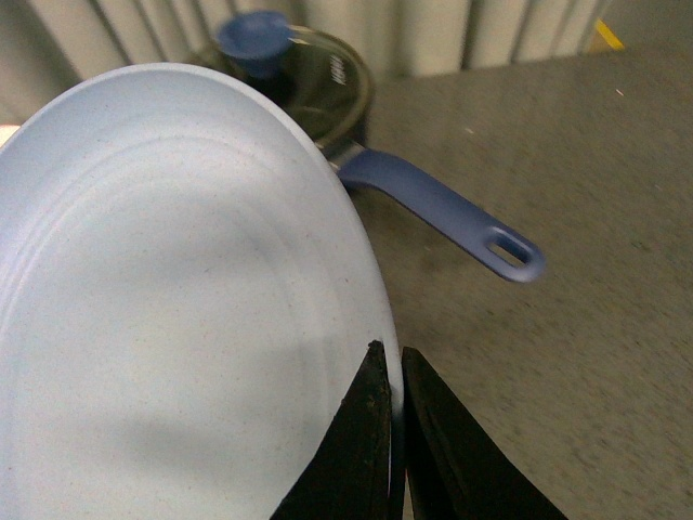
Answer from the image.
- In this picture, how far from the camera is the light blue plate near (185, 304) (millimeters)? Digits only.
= 141
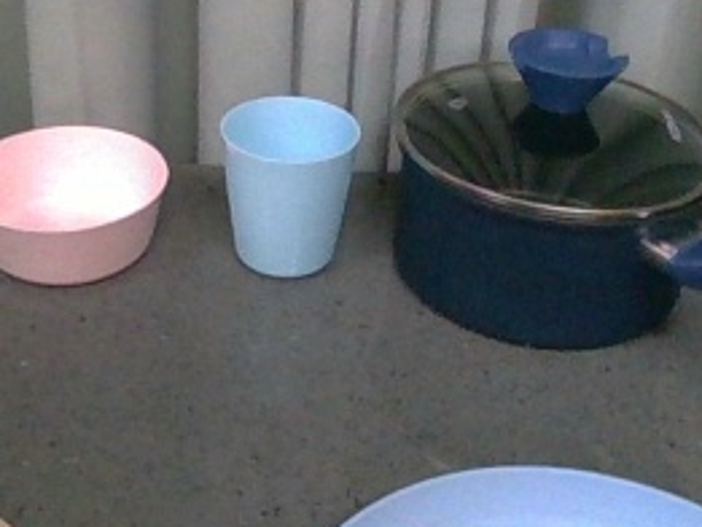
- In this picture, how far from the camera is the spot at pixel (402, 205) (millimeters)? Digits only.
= 581
